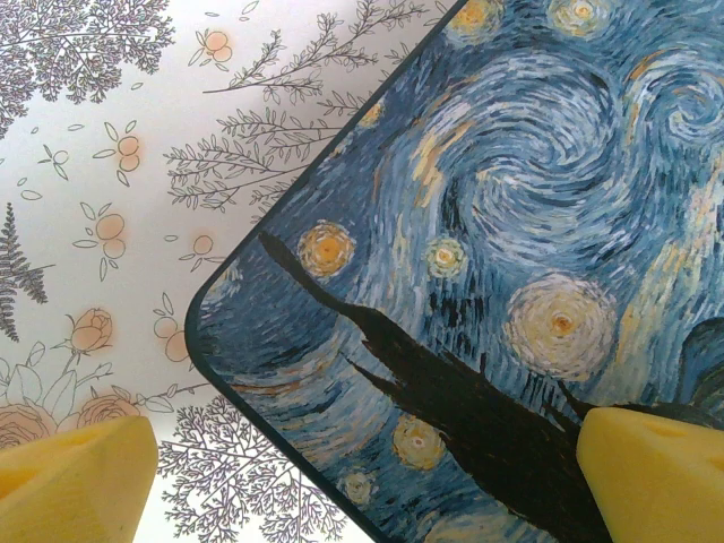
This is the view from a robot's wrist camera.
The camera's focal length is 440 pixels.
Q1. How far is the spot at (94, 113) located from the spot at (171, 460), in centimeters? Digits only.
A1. 15.5

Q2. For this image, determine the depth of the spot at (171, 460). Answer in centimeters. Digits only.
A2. 17.1

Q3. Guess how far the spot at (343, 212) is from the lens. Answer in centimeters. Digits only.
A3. 10.2

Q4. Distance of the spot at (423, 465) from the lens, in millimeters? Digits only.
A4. 93

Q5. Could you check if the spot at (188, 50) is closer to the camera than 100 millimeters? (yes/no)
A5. No

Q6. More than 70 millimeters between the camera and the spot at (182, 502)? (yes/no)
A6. Yes

